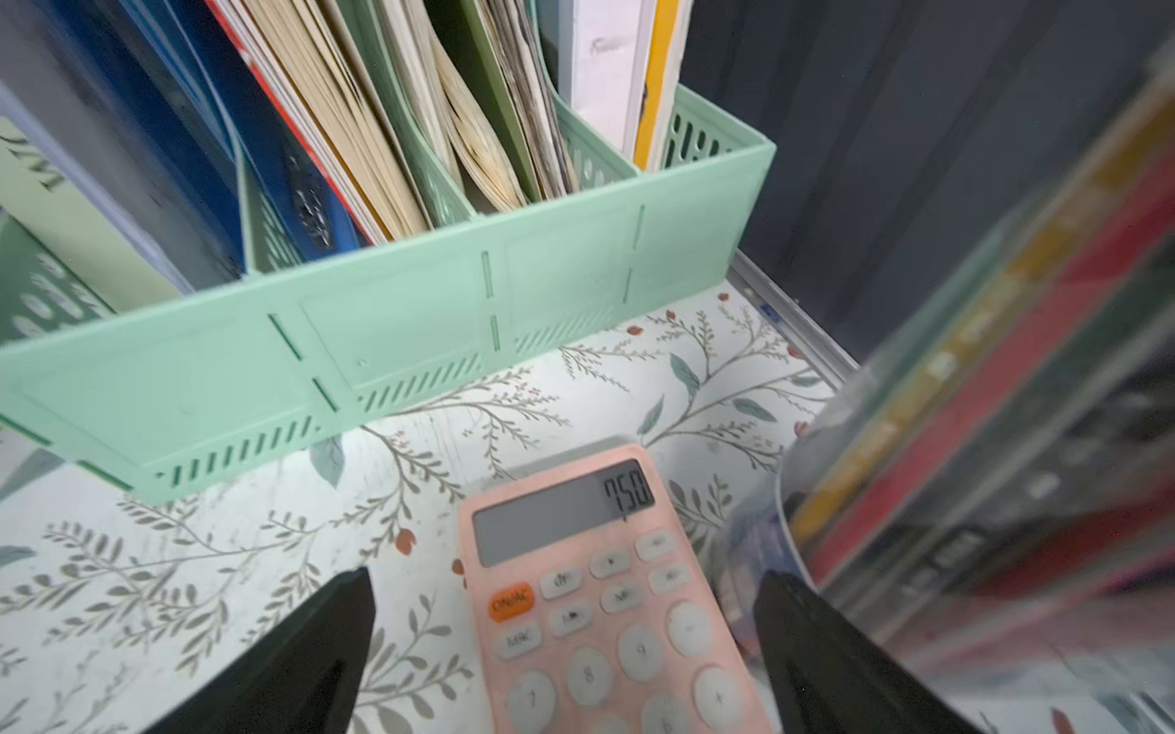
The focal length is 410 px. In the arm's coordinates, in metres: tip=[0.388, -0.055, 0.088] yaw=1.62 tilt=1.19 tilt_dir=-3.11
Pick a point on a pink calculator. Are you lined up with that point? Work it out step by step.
Pink calculator: pixel (604, 610)
Going straight down, the gripper lands at: (563, 653)
Gap right in the picture ≈ 0.016 m
Gap up in the picture ≈ 0.013 m
Picture right, in the arm's axes = (cos(yaw), sin(yaw)) = (cos(1.62), sin(1.62)) = (-0.049, 0.999)
Picture up, in the arm's axes = (-sin(yaw), cos(yaw)) = (-0.999, -0.049)
Move = gap right × picture right + gap up × picture up = 0.016 × (-0.049, 0.999) + 0.013 × (-0.999, -0.049) = (-0.014, 0.015) m
Goal = tip + move = (0.388, -0.055) + (-0.014, 0.015) = (0.374, -0.040) m
Distance to move = √((-0.014)² + 0.015²) = 0.021 m
Lined up (within 0.02 m)? 0.021 ≥ 0.02, so no
